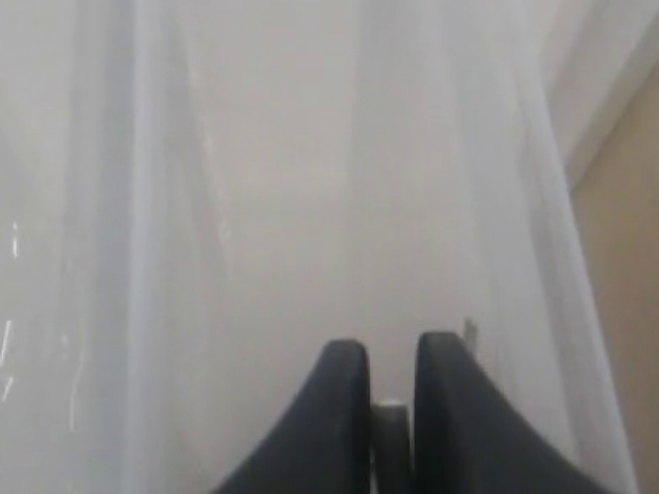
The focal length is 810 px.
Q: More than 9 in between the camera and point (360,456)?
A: No
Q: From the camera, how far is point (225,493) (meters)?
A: 0.080 m
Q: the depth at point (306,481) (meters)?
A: 0.081 m
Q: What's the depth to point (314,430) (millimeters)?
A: 92 mm
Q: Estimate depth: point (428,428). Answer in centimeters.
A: 9.1 cm
